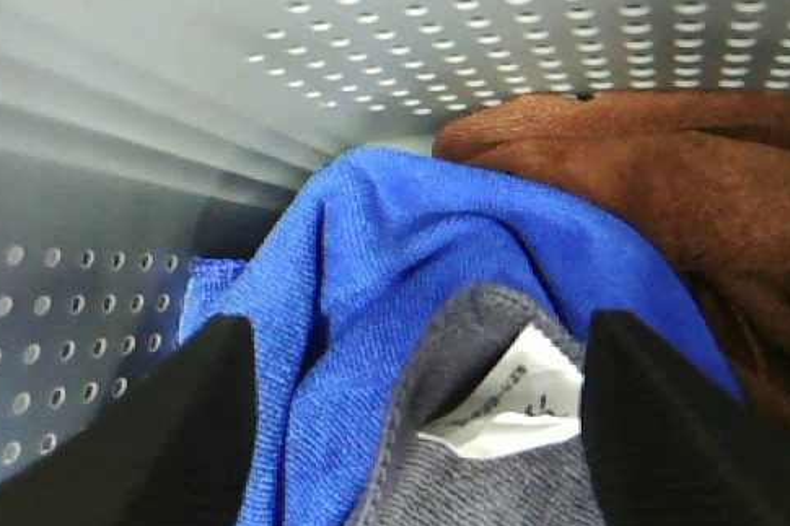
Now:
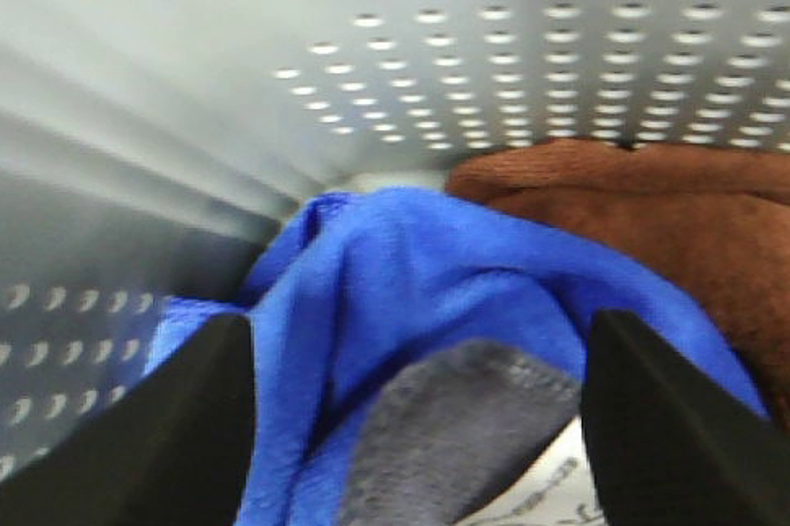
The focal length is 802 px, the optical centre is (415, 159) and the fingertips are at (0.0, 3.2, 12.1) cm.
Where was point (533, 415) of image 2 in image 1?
[490, 331]
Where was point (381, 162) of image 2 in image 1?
[378, 130]
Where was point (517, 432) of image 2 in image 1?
[476, 347]
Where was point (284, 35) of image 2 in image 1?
[237, 25]
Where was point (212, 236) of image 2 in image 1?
[230, 205]
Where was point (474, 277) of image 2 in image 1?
[439, 222]
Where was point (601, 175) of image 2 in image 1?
[559, 124]
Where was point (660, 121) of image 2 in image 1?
[600, 71]
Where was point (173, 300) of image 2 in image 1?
[197, 260]
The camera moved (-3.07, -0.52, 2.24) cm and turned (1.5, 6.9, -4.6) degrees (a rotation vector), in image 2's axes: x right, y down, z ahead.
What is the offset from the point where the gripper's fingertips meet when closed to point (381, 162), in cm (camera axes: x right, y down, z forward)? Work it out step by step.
In image 1: (378, 130)
Lens distortion: small
Corrected for the turn = (378, 130) rotated by (-1.5, -6.9, 4.6) degrees = (282, 144)
Parallax in x = 282 - 381 = -99 px
Pixels from centre = 282 - 415 = -133 px
Depth = (focal length * move right - pixels from centre * move ahead) / parallax = (802 * (-3.07) - (-133) * 2.24) / (-99) = (-2462.14 - (-297.92)) / (-99) = -2164.22 / (-99) = 21.9 cm
Right of the camera = (x - centre x) * depth / focal length = (381 - 415) * 21.9 / 802 = -0.9 cm
Down from the camera = (y - centre y) * depth / focal length = (162 - 159) * 21.9 / 802 = 0.1 cm
Offset = (right, down, depth) - fingertips = (-0.9, 0.1, 21.9) - (0.0, 3.2, 12.1) = (-0.9, -3.1, 9.8) cm
Is that point where the fingertips would close? no
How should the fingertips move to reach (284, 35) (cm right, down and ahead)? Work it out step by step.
In image 1: (237, 25)
Lens distortion: small
Corrected for the turn = (237, 25) rotated by (-1.5, -6.9, 4.6) degrees = (144, 24)
Parallax in x = 144 - 284 = -140 px
Pixels from centre = 144 - 415 = -271 px
Depth = (focal length * move right - pixels from centre * move ahead) / parallax = (802 * (-3.07) - (-271) * 2.24) / (-140) = (-2462.14 - (-607.04)) / (-140) = -1855.1 / (-140) = 13.3 cm
Right of the camera = (x - centre x) * depth / focal length = (284 - 415) * 13.3 / 802 = -2.2 cm
Down from the camera = (y - centre y) * depth / focal length = (35 - 159) * 13.3 / 802 = -2.1 cm
Offset = (right, down, depth) - fingertips = (-2.2, -2.1, 13.3) - (0.0, 3.2, 12.1) = (-2.2, -5.3, 1.2) cm
Is that point where the fingertips would close? no
